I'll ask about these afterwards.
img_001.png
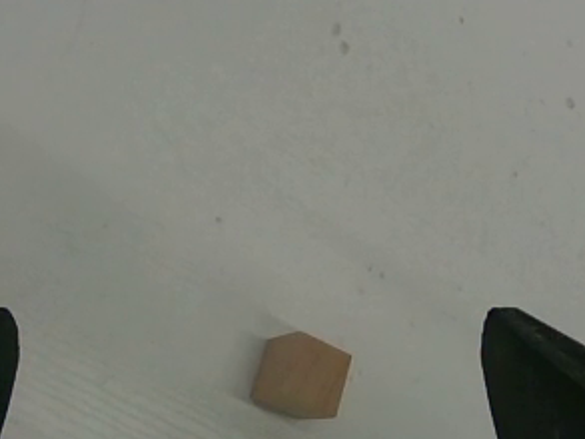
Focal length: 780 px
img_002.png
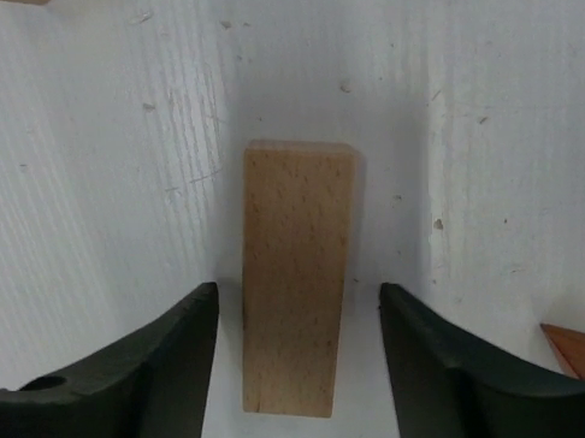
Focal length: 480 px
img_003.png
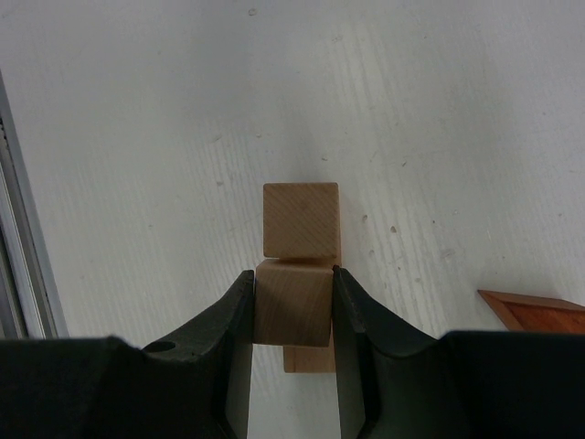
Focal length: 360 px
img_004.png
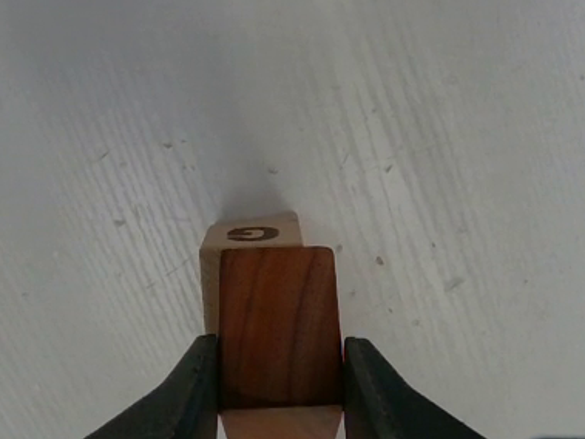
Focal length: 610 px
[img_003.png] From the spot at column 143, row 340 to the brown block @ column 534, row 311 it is 0.190 meters.
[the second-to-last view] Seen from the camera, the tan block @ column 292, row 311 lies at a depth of 0.140 meters.
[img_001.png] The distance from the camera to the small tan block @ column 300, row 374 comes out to 0.352 meters.
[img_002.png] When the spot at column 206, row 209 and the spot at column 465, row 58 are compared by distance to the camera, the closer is the spot at column 465, row 58.
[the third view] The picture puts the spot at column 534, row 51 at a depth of 0.175 meters.
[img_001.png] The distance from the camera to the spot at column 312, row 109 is 0.421 meters.
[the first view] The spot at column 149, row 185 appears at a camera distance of 0.362 meters.
